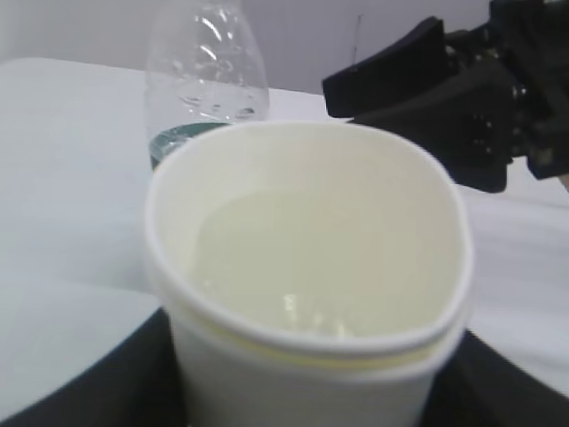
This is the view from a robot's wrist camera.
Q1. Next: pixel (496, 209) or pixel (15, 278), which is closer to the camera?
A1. Pixel (15, 278) is nearer the lens.

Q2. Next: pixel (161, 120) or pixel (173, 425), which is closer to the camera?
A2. Pixel (173, 425) is nearer the lens.

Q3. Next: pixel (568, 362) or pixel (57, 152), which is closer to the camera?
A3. Pixel (568, 362) is nearer the lens.

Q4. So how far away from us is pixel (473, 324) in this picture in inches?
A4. Its depth is about 10.5 inches.

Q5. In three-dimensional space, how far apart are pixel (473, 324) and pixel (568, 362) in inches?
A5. The distance is about 1.9 inches.

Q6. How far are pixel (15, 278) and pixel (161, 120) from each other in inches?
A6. That's roughly 4.9 inches.

